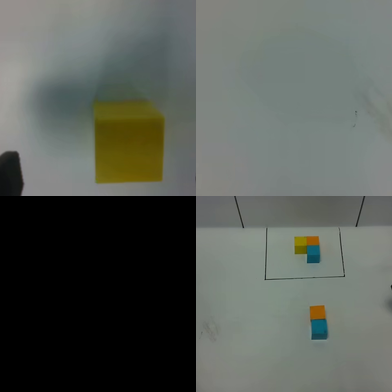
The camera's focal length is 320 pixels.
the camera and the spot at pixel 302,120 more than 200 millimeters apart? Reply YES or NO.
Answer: YES.
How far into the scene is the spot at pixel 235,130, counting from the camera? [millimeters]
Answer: 365 millimeters.
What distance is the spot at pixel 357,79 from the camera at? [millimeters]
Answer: 394 millimeters.
